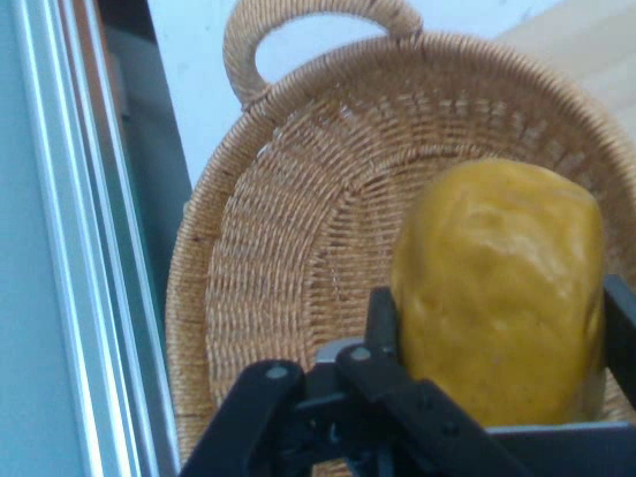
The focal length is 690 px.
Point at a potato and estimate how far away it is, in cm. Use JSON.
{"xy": [500, 284], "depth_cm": 15.3}
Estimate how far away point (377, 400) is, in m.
0.12
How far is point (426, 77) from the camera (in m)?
0.36
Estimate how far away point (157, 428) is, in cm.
50.8
